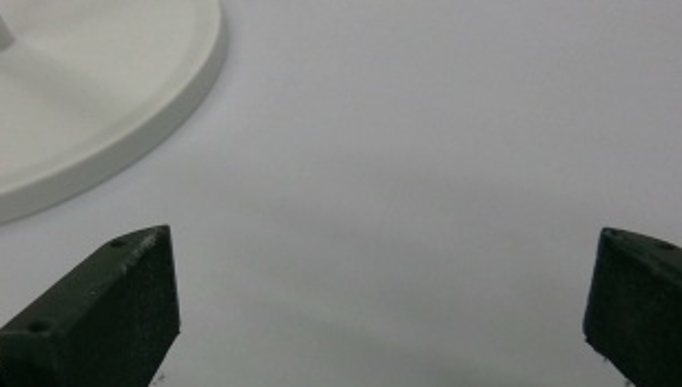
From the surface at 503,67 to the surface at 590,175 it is 64 mm.
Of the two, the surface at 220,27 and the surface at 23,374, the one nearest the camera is the surface at 23,374.
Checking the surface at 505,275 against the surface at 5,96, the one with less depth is the surface at 505,275.
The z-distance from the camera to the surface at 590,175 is 165 mm.
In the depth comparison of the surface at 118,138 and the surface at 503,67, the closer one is the surface at 118,138.
